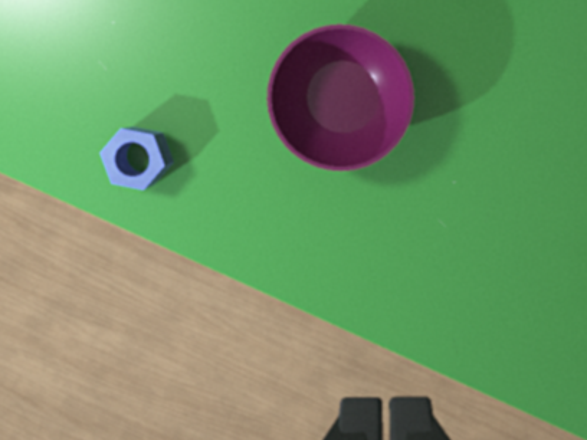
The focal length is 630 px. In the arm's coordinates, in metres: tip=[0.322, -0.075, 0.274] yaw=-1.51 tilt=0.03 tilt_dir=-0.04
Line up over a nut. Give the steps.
Nut: pixel (120, 157)
Where the gripper would land: (381, 174)
Gap right in the image ≈ -0.181 m
Gap up in the image ≈ 0.016 m
Image right, in the arm's axes = (cos(yaw), sin(yaw)) = (cos(-1.51), sin(-1.51)) = (0.061, -0.998)
Image up, in the arm's axes = (-sin(yaw), cos(yaw)) = (0.998, 0.061)
Move = gap right × image right + gap up × image up = -0.181 × (0.061, -0.998) + 0.016 × (0.998, 0.061) = (0.005, 0.182) m
Goal = tip + move = (0.322, -0.075) + (0.005, 0.182) = (0.327, 0.107) m
Distance to move = √(0.005² + 0.182²) = 0.182 m
Already lined up (within 0.02 m)? 0.182 ≥ 0.02, so no
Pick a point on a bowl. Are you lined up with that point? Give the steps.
Bowl: pixel (340, 97)
Where the gripper would land: (381, 174)
Gap right in the image ≈ -0.028 m
Gap up in the image ≈ 0.056 m
Image right, in the arm's axes = (cos(yaw), sin(yaw)) = (cos(-1.51), sin(-1.51)) = (0.061, -0.998)
Image up, in the arm's axes = (-sin(yaw), cos(yaw)) = (0.998, 0.061)
Move = gap right × image right + gap up × image up = -0.028 × (0.061, -0.998) + 0.056 × (0.998, 0.061) = (0.054, 0.031) m
Goal = tip + move = (0.322, -0.075) + (0.054, 0.031) = (0.376, -0.044) m
Distance to move = √(0.054² + 0.031²) = 0.062 m
Lined up (within 0.02 m)? 0.062 ≥ 0.02, so no
